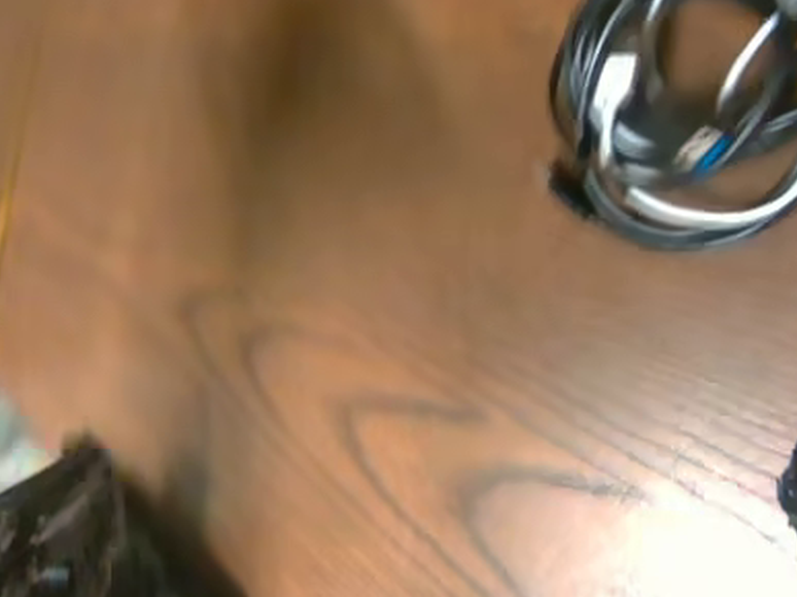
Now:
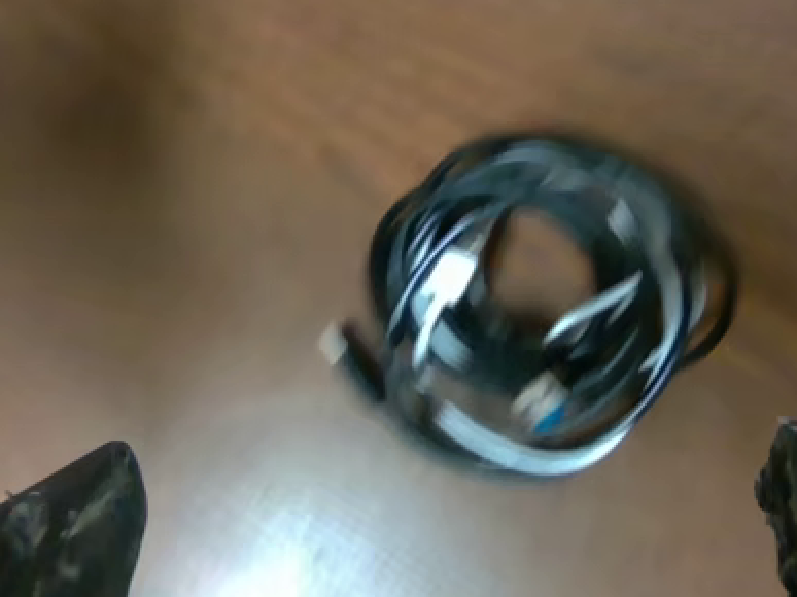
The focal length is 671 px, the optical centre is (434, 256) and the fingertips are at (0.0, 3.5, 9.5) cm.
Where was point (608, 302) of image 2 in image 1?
[753, 50]
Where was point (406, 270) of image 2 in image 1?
[575, 88]
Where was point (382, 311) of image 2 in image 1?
[566, 133]
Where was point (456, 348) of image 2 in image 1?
[639, 142]
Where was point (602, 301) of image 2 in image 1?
[749, 51]
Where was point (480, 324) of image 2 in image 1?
[656, 113]
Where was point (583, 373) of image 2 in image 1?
[743, 116]
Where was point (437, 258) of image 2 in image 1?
[599, 67]
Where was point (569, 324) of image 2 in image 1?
[731, 82]
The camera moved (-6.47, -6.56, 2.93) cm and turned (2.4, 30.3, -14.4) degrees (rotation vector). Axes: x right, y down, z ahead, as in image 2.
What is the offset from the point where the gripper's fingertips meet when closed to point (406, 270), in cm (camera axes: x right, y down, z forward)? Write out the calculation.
Same point in image 1: (575, 88)
Lens distortion: small
Corrected for the turn = (575, 88) rotated by (-2.4, -30.3, 14.4) degrees = (250, 110)
Shift in y = 110 - 270 = -160 px
Pixels from centre = 110 - 256 = -146 px
Depth = (focal length · move down - pixels from centre · move ahead) / shift = (671 · (-6.56) - (-146) · 2.93) / (-160) = (-4401.76 - (-427.78)) / (-160) = -3973.98 / (-160) = 24.8 cm
Right of the camera = (x - centre x) · depth / focal length = (406 - 434) · 24.8 / 671 = -1.0 cm
Down from the camera = (y - centre y) · depth / focal length = (270 - 256) · 24.8 / 671 = 0.5 cm
Offset = (right, down, depth) - fingertips = (-1.0, 0.5, 24.8) - (0.0, 3.5, 9.5) = (-1.0, -3.0, 15.3) cm
Between the fingers? no
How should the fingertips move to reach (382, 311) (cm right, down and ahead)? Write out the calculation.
Same point in image 1: (566, 133)
Lens distortion: small
Corrected for the turn = (566, 133) rotated by (-2.4, -30.3, 14.4) degrees = (229, 151)
Shift in y = 151 - 311 = -160 px
Pixels from centre = 151 - 256 = -105 px
Depth = (focal length · move down - pixels from centre · move ahead) / shift = (671 · (-6.56) - (-105) · 2.93) / (-160) = (-4401.76 - (-307.65)) / (-160) = -4094.11 / (-160) = 25.6 cm
Right of the camera = (x - centre x) · depth / focal length = (382 - 434) · 25.6 / 671 = -2.0 cm
Down from the camera = (y - centre y) · depth / focal length = (311 - 256) · 25.6 / 671 = 2.1 cm
Offset = (right, down, depth) - fingertips = (-2.0, 2.1, 25.6) - (0.0, 3.5, 9.5) = (-2.0, -1.4, 16.1) cm
Between the fingers? no
